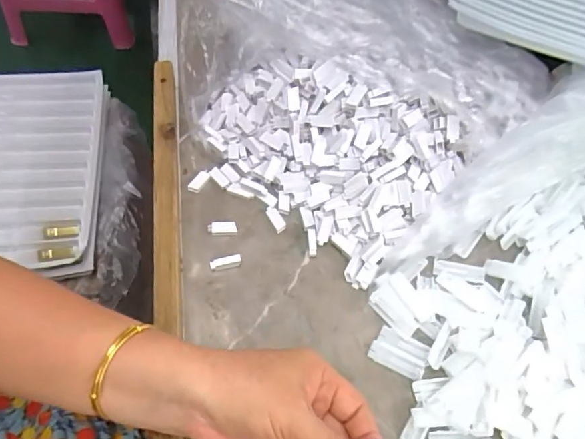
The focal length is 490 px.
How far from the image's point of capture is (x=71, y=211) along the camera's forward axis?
0.608 m

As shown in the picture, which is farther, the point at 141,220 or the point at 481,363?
the point at 141,220

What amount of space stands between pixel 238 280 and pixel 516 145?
240 millimetres

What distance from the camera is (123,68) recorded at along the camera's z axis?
1532 millimetres

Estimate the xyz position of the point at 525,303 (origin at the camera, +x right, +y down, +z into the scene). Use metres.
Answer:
(0.186, 0.067, 0.398)

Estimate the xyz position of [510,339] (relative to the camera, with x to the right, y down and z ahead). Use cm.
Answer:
(16.2, 8.9, 37.1)

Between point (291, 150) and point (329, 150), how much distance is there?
38 mm

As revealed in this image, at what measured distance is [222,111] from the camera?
46.9 centimetres

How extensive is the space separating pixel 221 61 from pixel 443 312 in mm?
299

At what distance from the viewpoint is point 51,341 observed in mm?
282

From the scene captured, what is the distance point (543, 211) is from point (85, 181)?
53.3 centimetres

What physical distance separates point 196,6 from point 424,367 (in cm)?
35.8

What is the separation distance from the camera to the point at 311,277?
413 mm

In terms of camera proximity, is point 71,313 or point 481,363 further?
point 481,363

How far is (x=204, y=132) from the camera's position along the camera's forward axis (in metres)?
0.465

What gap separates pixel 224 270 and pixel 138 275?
22.6cm

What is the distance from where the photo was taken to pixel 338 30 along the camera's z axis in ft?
1.460

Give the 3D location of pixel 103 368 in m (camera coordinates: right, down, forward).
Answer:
(-0.108, 0.085, 0.276)

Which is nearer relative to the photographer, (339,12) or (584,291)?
(584,291)

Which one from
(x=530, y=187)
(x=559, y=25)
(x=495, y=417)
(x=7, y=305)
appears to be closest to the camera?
(x=7, y=305)

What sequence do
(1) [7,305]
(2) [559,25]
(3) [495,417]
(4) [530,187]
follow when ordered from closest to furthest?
(1) [7,305] → (3) [495,417] → (4) [530,187] → (2) [559,25]

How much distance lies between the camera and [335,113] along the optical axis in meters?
0.443

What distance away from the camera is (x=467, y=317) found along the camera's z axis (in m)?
0.387
